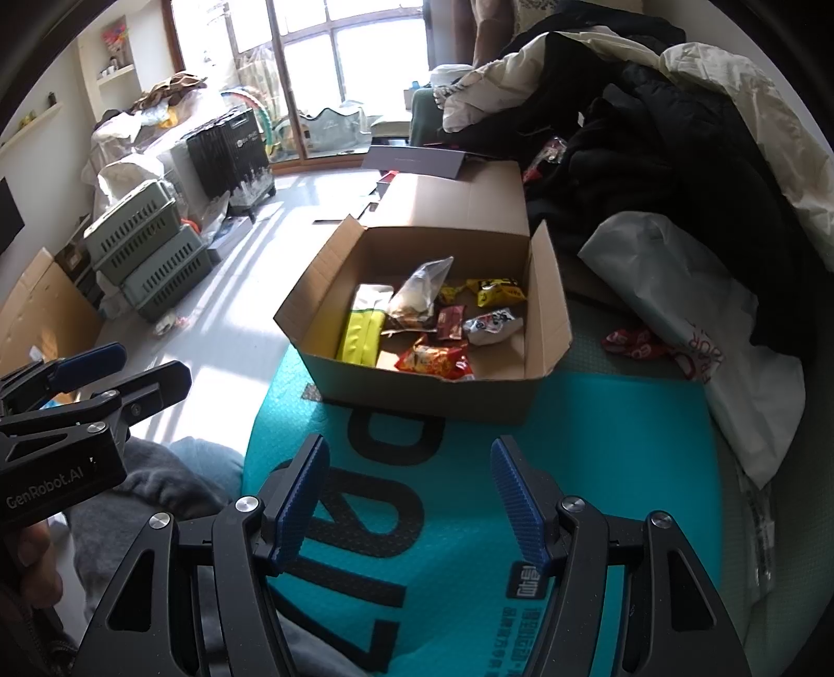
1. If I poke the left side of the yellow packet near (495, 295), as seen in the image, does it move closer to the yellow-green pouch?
no
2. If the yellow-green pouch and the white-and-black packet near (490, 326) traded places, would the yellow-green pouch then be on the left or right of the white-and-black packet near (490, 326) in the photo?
right
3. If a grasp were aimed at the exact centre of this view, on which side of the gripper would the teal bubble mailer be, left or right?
right
